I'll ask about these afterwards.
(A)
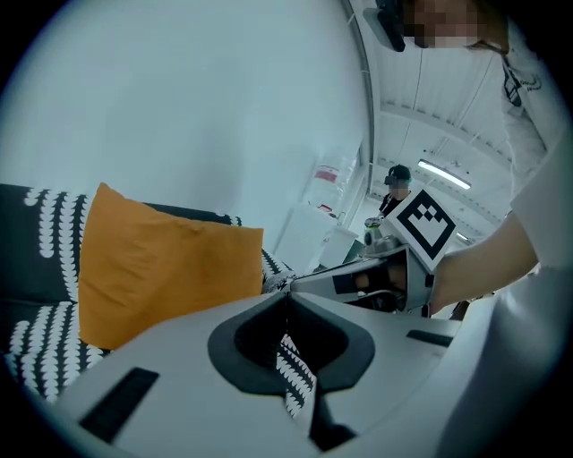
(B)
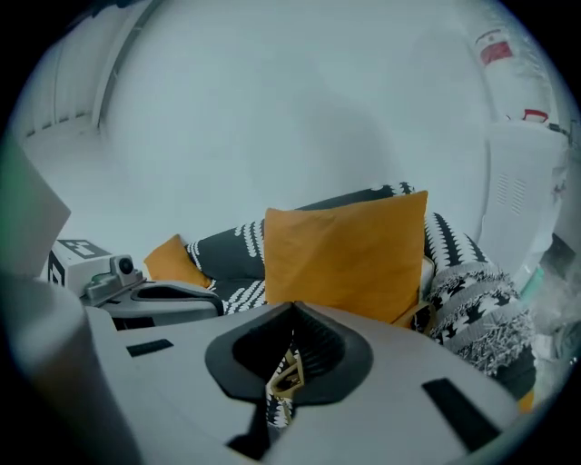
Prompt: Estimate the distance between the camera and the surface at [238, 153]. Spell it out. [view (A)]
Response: Fifty-four centimetres.

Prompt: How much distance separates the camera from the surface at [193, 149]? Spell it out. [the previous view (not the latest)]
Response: Forty centimetres.

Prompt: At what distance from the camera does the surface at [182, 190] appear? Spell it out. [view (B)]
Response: Seventy-five centimetres.

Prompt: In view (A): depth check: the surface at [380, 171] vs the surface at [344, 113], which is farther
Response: The surface at [380, 171].

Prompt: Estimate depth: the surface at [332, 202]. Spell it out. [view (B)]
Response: Fifty-six centimetres.

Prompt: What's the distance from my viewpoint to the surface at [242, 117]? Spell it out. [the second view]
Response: Forty-five centimetres.

